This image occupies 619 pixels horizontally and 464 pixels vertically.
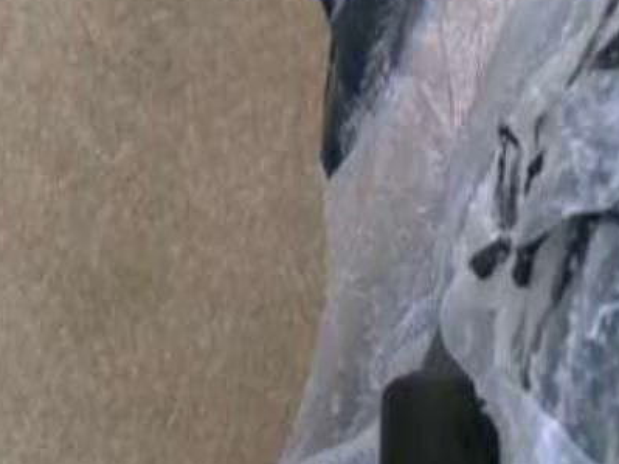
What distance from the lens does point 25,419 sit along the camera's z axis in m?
0.41

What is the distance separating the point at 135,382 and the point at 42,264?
71 millimetres

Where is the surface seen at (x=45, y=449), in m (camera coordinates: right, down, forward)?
(-0.137, 0.086, 0.409)

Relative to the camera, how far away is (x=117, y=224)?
1.430ft

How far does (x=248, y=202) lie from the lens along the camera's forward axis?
434 millimetres

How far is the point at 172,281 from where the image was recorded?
1.398 ft

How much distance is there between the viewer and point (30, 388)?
418mm

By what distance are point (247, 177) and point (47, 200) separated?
0.358 ft

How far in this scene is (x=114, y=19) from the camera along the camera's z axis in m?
0.46

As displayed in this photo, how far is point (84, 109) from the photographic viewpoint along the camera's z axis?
452 millimetres

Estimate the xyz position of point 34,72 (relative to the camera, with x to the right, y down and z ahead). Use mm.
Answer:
(-151, -65, 459)

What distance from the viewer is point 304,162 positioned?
17.20 inches

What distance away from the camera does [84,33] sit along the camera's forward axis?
0.46 m

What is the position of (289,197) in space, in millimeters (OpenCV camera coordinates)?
(-9, -13, 433)

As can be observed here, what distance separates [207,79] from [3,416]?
0.17 m
